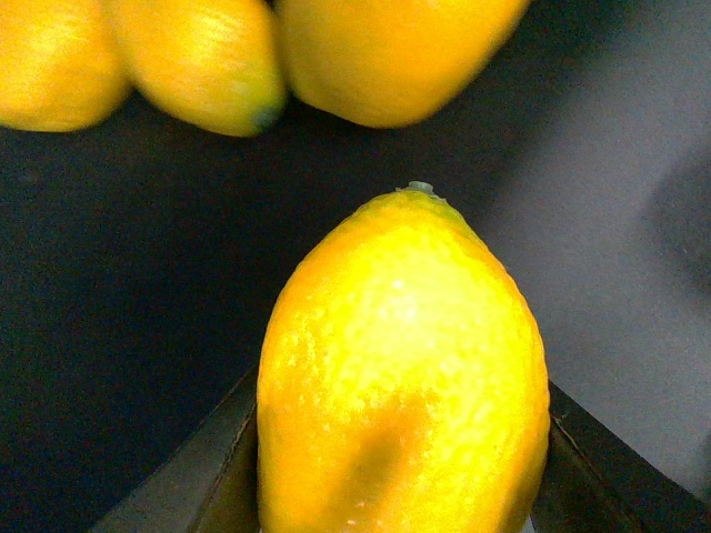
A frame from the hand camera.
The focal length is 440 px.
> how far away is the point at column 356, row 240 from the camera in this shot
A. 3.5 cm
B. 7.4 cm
B
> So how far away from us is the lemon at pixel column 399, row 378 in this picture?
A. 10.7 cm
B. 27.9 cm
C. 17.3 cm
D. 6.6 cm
D
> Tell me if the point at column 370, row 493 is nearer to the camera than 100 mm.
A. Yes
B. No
A
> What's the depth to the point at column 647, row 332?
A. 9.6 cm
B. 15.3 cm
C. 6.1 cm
B
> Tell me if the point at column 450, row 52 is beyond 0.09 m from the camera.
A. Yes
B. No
A
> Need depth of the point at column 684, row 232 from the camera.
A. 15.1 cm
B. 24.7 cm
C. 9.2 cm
A
